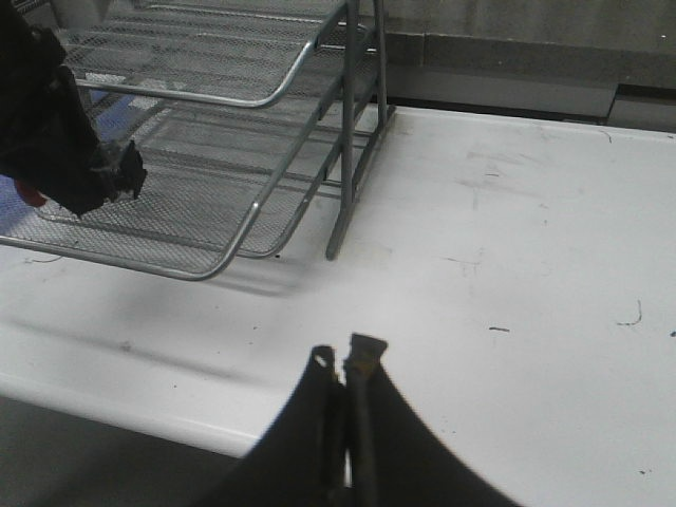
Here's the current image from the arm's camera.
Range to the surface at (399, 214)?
51.4 cm.
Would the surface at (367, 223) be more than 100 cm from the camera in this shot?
No.
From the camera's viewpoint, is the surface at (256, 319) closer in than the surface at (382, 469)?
No.
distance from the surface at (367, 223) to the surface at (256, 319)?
15.2 cm.
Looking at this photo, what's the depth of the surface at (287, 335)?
40.7 cm.
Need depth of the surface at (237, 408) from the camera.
36.1 cm.
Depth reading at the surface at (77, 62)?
42.0 cm.
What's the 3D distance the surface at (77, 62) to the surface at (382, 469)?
44.5 cm.
